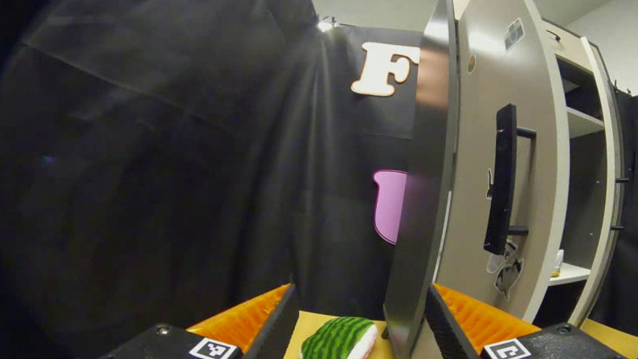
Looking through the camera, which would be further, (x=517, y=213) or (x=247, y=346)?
(x=517, y=213)

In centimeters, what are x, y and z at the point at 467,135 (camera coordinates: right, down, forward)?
(22.1, -7.6, 33.4)

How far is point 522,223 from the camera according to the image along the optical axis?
0.552 ft

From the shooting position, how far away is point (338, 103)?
95.4 cm

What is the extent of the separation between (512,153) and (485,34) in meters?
0.263

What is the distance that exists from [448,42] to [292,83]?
1.921ft

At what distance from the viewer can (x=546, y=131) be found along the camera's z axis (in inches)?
5.65

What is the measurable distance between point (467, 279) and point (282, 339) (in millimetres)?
261

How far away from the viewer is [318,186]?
95.4 centimetres

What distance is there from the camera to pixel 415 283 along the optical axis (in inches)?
16.67

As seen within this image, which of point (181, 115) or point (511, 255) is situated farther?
point (181, 115)

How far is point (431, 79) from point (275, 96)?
44.5 cm

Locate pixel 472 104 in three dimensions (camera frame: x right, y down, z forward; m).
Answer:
(0.227, -0.131, 0.322)

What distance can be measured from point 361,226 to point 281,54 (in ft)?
2.379

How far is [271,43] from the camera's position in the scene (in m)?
0.599

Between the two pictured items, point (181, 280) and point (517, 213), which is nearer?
point (517, 213)

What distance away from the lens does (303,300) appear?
93.5 cm

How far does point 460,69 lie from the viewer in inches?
14.77

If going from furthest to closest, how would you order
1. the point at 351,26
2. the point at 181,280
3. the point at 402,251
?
1. the point at 351,26
2. the point at 402,251
3. the point at 181,280

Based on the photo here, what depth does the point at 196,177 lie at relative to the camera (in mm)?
446

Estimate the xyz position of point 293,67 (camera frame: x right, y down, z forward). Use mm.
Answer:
(-101, -431, 805)

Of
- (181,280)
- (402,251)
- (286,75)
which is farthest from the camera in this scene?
(286,75)

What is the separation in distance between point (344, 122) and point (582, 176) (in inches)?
33.33
